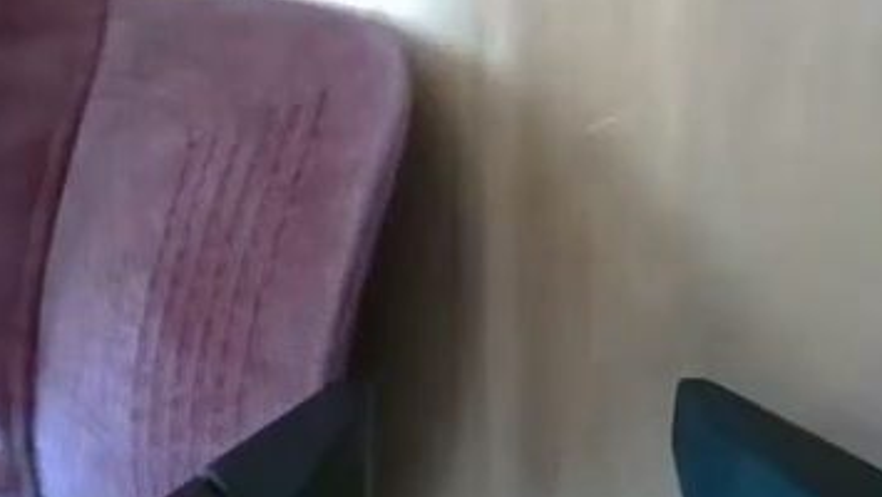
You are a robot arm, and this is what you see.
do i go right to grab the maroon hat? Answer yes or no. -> no
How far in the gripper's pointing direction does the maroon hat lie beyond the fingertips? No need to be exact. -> 0.05 m
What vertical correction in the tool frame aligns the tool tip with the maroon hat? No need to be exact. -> 0.01 m up
